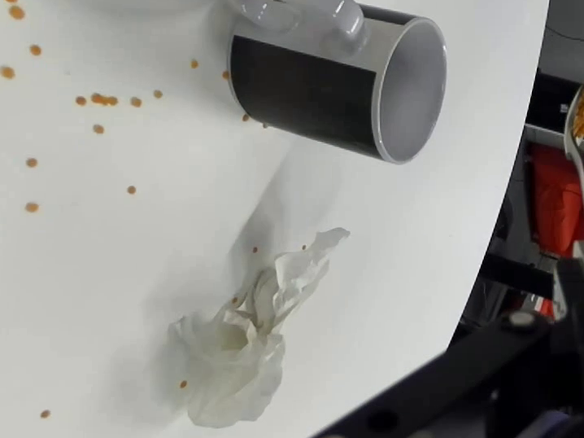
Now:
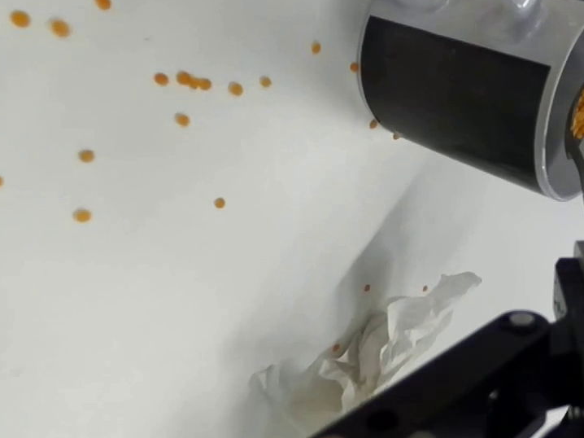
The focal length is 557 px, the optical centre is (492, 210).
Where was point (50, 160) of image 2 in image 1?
[7, 168]
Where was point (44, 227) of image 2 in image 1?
[5, 218]
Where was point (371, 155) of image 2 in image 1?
[246, 142]
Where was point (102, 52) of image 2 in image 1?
[37, 86]
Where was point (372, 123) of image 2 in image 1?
[245, 117]
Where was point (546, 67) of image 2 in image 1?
[373, 73]
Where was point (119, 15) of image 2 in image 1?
[48, 58]
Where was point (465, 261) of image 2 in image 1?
[335, 219]
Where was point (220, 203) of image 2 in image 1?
[131, 190]
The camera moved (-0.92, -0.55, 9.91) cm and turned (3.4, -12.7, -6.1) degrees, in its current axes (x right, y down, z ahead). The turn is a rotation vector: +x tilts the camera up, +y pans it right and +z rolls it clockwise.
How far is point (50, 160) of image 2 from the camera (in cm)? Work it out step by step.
Match in image 1: (7, 168)
Lens distortion: small
Without the rotation = (7, 168) rotated by (-3.4, 12.7, 6.1) degrees = (197, 167)
Disparity in x = 197 - 50 = 147 px
Pixels from centre = 197 - 492 = -295 px
Depth = (focal length * move right - pixels from centre * move ahead) / disparity = (557 * (-0.92) - (-295) * 9.91) / 147 = (-512.44 - (-2923.45)) / 147 = 2411.01 / 147 = 16.4 cm
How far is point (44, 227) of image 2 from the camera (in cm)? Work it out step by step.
Match in image 1: (5, 218)
Lens distortion: small
Without the rotation = (5, 218) rotated by (-3.4, 12.7, 6.1) degrees = (190, 209)
Disparity in x = 190 - 44 = 146 px
Pixels from centre = 190 - 492 = -302 px
Depth = (focal length * move right - pixels from centre * move ahead) / disparity = (557 * (-0.92) - (-302) * 9.91) / 146 = (-512.44 - (-2992.82)) / 146 = 2480.38 / 146 = 17.0 cm
